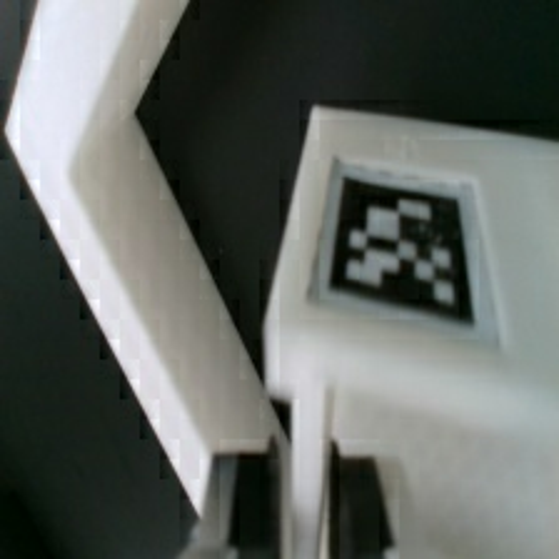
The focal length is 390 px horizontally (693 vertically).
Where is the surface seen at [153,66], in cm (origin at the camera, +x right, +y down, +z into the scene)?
(-4.2, -3.8, 12.8)

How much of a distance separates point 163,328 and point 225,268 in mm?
26

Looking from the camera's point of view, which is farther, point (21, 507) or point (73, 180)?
point (21, 507)

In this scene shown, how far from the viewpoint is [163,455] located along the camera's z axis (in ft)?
0.693

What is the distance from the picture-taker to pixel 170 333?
0.441 feet

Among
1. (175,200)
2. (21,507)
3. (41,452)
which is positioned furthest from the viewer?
(21,507)

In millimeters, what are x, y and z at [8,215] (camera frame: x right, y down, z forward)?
(-143, -17, 206)

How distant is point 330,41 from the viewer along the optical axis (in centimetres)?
10.4

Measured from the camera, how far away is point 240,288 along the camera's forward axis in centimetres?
14.6

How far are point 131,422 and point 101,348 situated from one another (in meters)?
0.029

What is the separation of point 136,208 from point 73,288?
0.285 feet

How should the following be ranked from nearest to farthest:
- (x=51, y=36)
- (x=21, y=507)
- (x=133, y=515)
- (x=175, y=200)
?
(x=51, y=36) → (x=175, y=200) → (x=133, y=515) → (x=21, y=507)

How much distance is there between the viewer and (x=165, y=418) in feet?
0.450

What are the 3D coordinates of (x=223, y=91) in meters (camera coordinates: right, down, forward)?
(-0.019, -0.032, 0.123)

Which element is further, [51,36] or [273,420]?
[273,420]

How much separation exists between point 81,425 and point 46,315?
0.047 meters

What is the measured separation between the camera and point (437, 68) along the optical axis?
95 mm

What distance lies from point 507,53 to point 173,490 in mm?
195

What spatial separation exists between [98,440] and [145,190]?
141 mm

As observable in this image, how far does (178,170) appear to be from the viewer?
142 mm

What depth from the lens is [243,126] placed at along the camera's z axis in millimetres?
124

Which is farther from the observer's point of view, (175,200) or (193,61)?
(175,200)

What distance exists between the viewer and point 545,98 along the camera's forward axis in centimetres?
8.7
